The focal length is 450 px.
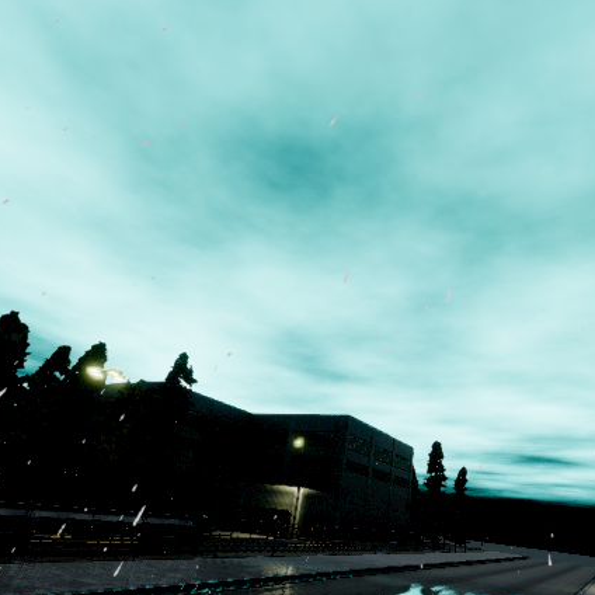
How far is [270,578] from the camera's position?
64.6 ft

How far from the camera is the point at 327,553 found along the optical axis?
112 feet

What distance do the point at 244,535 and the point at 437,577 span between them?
23.3 metres

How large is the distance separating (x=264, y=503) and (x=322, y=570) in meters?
27.5

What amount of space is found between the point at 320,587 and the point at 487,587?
44.6ft

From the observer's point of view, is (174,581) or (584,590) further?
(584,590)

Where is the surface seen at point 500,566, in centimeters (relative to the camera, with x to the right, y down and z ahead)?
(2215, 2942, 4407)

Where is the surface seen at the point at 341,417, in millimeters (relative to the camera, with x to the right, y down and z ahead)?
(6221, 16218, 57801)

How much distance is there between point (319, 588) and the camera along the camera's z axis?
64.5 feet

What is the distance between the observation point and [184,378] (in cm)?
4017

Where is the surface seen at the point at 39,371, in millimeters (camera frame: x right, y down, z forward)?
(-29018, 9042, 55558)

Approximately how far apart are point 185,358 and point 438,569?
27.8m

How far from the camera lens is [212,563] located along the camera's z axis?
2227 centimetres

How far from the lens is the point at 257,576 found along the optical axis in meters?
19.7

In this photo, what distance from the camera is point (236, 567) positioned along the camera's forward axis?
71.0ft

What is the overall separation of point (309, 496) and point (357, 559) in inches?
671

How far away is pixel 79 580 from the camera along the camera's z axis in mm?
15259

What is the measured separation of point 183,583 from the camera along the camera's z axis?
1634 centimetres

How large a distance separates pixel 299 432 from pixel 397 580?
119 feet
